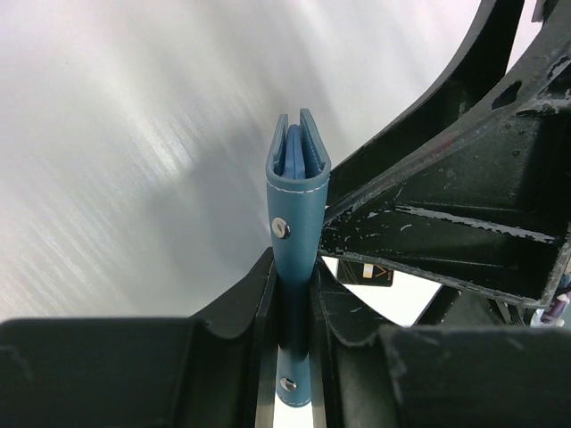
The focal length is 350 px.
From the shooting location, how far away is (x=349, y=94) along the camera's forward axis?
9.19 inches

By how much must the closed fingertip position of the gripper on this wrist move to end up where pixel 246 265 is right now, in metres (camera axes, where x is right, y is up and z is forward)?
(-0.025, -0.009, 0.044)

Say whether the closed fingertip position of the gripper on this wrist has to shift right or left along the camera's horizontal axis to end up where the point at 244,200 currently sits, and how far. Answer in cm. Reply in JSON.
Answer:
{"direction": "left", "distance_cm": 2.6}

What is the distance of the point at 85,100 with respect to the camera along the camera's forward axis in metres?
0.152

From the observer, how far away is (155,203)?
0.168 meters

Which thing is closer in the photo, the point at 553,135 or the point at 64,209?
the point at 553,135

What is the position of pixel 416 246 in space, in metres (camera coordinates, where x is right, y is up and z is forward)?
(0.046, -0.012, 0.126)

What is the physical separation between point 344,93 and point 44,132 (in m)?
0.171

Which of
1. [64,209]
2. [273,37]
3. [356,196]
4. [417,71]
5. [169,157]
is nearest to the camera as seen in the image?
[356,196]

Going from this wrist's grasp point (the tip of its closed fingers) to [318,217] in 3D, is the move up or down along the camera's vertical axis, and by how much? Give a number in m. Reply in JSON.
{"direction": "up", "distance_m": 0.018}

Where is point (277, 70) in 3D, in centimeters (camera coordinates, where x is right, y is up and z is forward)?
(-0.7, 8.4, 20.4)

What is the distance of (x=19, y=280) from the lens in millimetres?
140

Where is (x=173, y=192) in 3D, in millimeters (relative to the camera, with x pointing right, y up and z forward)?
(-58, 11, 172)

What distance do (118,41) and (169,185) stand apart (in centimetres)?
7.0

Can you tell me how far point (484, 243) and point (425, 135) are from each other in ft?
0.201

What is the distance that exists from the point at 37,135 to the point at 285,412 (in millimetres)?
194

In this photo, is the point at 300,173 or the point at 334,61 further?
the point at 334,61

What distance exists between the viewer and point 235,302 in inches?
3.45

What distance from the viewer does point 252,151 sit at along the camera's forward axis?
7.70 inches

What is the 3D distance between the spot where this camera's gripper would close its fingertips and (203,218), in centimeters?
5.8

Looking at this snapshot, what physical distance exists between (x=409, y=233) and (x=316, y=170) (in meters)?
0.043

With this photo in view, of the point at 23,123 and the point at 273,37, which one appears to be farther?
the point at 273,37

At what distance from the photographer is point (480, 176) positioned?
11.1cm

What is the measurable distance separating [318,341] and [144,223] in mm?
120

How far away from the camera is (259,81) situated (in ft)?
0.648

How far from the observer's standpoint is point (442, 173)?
113mm

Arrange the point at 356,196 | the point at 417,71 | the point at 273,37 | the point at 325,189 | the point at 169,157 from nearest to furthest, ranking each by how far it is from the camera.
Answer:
the point at 325,189 < the point at 356,196 < the point at 169,157 < the point at 273,37 < the point at 417,71
